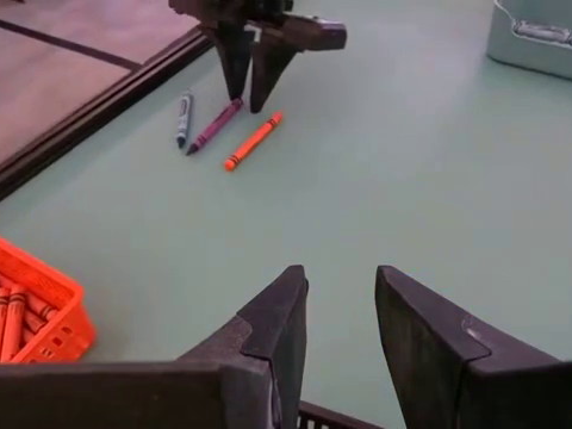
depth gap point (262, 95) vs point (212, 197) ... 5 centimeters.
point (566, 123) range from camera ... 36 centimeters.
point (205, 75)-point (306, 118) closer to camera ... Point (306, 118).
